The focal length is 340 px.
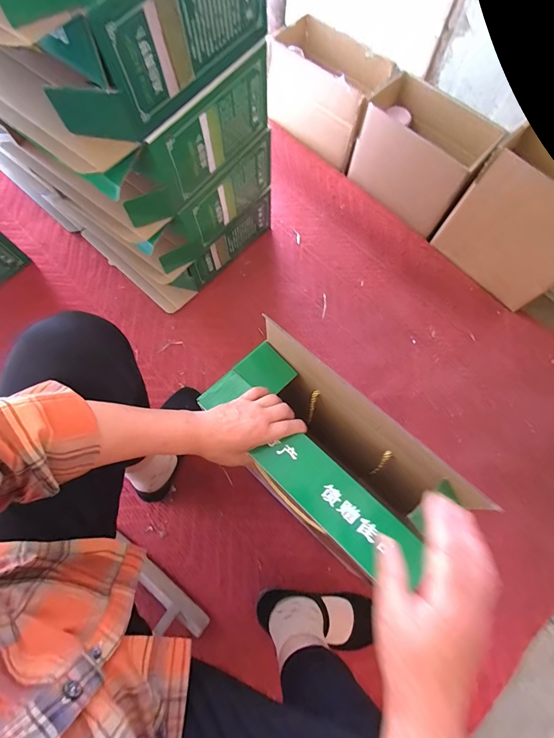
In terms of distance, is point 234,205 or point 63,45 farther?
point 234,205

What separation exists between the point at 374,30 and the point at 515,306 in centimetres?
80.2

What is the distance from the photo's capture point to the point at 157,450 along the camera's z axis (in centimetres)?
37.8

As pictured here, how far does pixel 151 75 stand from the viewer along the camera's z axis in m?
0.407

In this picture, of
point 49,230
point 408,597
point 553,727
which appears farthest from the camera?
point 49,230

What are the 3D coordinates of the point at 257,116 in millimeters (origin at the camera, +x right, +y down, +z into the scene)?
(-34, -451, 605)

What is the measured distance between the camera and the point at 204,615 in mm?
630

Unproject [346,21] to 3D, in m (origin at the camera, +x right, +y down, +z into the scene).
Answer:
(0.175, -0.878, 0.857)

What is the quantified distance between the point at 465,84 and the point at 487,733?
1.257 metres

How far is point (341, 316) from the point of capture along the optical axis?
2.794 ft

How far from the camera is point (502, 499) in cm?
72.2

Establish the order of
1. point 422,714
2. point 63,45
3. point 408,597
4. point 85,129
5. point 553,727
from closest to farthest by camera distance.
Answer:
1. point 422,714
2. point 408,597
3. point 63,45
4. point 85,129
5. point 553,727

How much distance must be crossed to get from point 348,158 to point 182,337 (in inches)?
24.36

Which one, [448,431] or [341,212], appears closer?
[448,431]

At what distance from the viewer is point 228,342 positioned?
82.0 cm

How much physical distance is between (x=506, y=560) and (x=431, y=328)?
1.683ft

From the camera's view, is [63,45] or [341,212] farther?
[341,212]

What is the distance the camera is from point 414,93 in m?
0.774

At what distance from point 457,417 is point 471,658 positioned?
60.9 cm

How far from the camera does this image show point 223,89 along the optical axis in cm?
50.6

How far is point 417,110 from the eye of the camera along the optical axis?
799mm

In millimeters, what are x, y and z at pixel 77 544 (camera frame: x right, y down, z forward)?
(-227, 200, 385)

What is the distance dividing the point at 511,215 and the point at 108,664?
916mm
